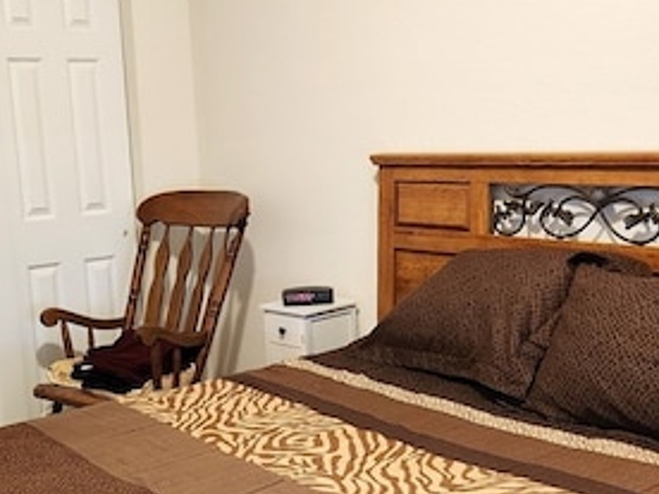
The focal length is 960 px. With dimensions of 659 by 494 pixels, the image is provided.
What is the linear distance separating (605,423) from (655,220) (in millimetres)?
729

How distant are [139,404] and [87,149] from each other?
67.9 inches

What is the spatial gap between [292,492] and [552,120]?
4.81ft

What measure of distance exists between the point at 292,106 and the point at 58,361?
51.5 inches

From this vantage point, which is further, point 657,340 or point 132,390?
point 132,390

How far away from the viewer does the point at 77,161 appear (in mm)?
3766

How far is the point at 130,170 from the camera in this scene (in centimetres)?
393

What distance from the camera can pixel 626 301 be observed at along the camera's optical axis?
2.13 metres

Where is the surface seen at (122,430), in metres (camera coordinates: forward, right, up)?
(2.12, -0.47, -0.42)

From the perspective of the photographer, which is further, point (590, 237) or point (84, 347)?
point (84, 347)

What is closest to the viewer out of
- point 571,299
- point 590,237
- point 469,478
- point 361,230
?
point 469,478

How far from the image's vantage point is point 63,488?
1772 mm

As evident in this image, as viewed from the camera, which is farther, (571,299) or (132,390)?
(132,390)

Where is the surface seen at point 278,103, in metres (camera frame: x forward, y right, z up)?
(3.63, -0.20, 0.53)

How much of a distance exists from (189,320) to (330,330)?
59 cm

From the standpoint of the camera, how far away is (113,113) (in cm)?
387

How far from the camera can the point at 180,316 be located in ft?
11.6

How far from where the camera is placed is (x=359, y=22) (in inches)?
129

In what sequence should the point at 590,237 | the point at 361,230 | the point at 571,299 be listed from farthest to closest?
the point at 361,230 > the point at 590,237 > the point at 571,299

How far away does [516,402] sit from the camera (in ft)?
7.32

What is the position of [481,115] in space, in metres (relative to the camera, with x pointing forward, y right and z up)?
(2.93, 0.44, 0.38)

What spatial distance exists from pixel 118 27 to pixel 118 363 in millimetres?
1451

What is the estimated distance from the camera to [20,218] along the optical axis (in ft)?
11.9
